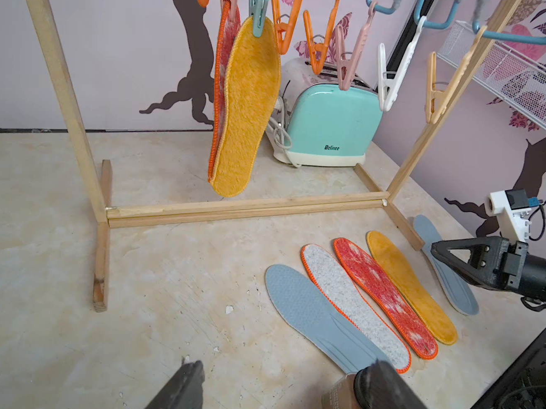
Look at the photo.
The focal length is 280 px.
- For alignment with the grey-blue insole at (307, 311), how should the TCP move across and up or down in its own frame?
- 4.1 centimetres to the right, then 22.7 centimetres down
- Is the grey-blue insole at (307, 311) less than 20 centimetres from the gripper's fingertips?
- No
